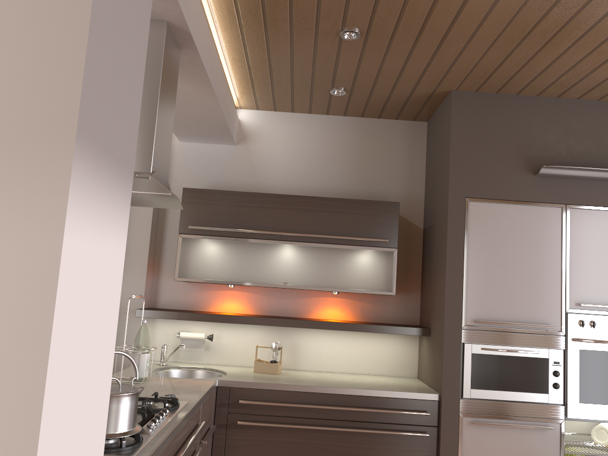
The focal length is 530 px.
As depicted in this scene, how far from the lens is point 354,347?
3579mm

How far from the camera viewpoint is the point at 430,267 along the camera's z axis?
3.42 m

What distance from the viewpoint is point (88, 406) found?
50.8 inches

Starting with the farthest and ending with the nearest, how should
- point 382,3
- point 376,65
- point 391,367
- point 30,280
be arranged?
point 391,367 → point 376,65 → point 382,3 → point 30,280

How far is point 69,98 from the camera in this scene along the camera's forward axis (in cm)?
113

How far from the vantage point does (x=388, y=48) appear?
271cm

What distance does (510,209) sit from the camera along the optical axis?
3.11 metres

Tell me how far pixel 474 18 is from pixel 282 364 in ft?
7.85

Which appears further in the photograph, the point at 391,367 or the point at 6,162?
the point at 391,367

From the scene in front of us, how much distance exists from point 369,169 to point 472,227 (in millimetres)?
927

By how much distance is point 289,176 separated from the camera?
3.71m

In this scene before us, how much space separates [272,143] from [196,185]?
0.61 meters

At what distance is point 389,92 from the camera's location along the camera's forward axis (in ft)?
10.8

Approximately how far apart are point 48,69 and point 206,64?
1.40 meters

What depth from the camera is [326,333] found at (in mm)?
3588

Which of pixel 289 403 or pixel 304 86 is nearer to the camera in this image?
pixel 289 403

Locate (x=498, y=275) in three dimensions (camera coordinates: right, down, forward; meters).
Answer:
(1.13, 0.27, 3.06)

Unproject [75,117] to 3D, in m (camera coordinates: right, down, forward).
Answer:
(-0.49, -0.24, 1.12)

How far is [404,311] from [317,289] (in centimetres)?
70

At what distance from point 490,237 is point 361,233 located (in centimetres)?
77

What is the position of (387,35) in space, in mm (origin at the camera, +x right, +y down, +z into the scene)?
(407, -941, 2571)

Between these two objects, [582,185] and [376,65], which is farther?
[582,185]

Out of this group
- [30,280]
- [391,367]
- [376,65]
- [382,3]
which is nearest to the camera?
[30,280]
